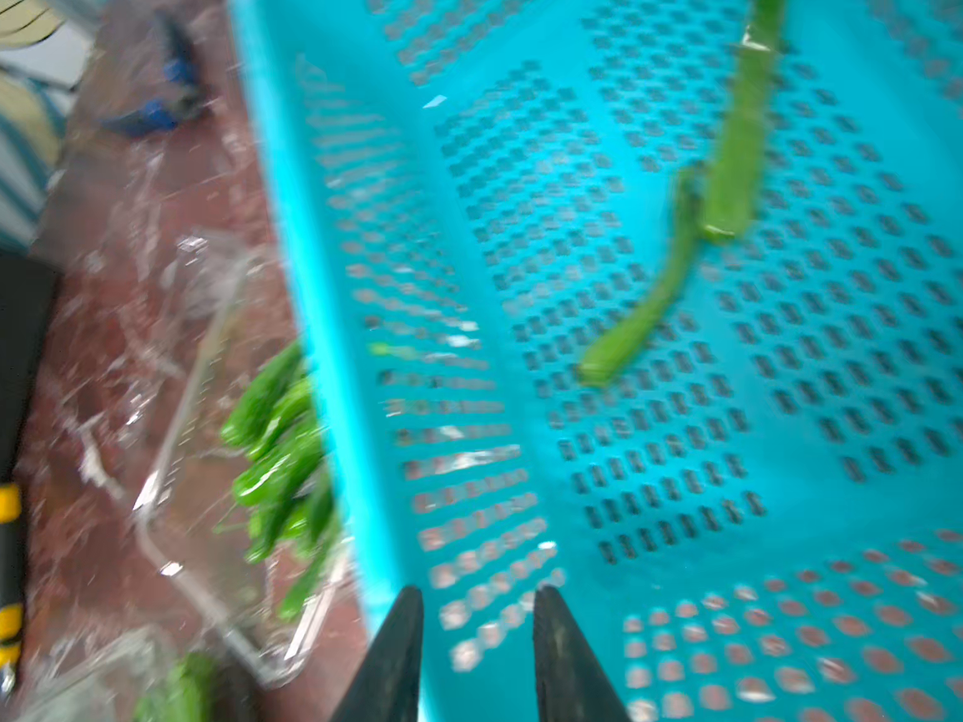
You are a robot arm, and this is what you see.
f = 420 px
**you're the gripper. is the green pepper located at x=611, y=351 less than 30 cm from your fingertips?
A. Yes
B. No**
A

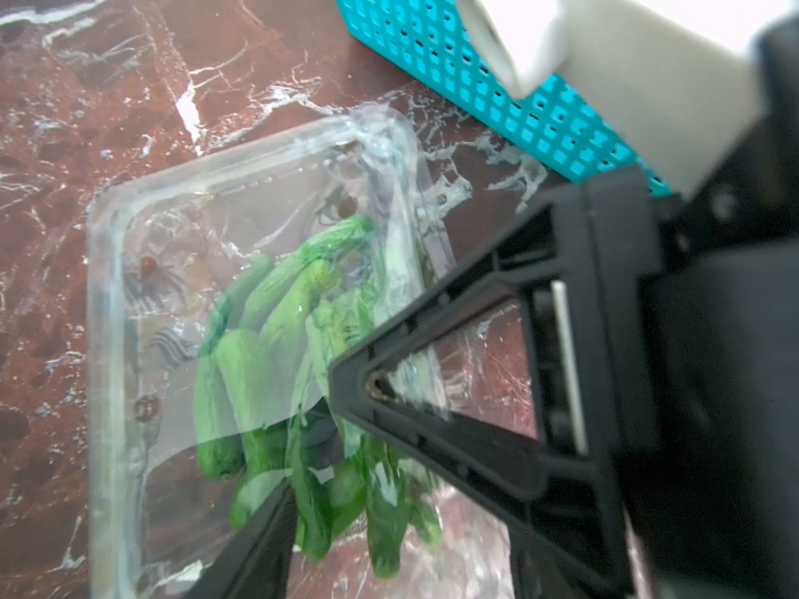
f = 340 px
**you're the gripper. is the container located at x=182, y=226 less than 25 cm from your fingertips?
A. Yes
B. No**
A

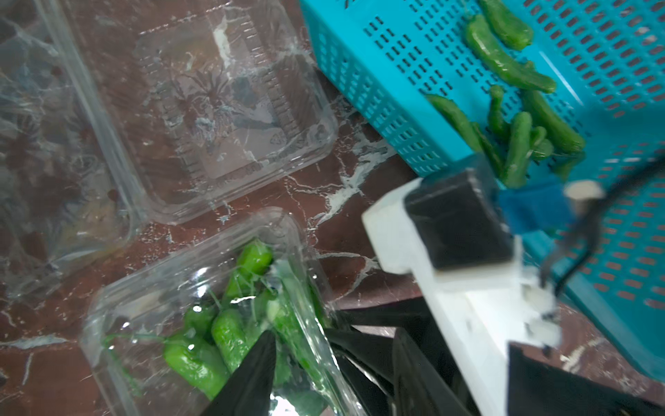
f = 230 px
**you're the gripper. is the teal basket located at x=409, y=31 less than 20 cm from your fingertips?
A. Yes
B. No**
B

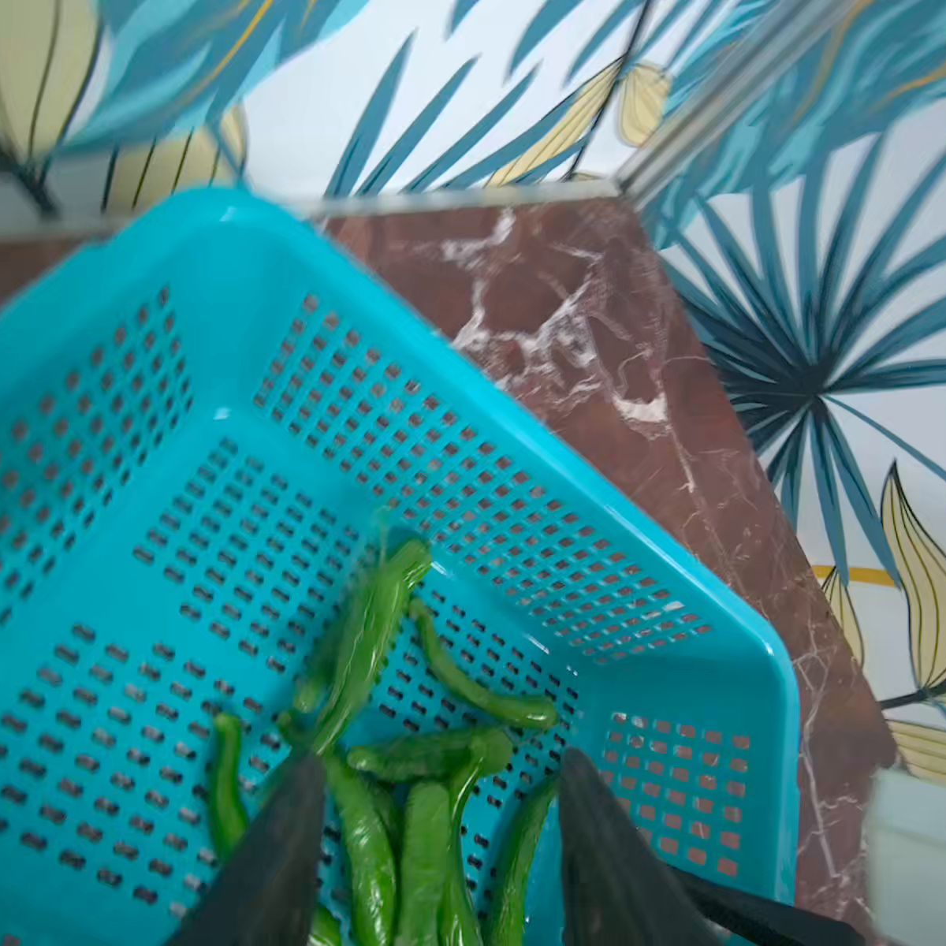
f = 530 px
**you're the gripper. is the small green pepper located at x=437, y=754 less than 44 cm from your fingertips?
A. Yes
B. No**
A

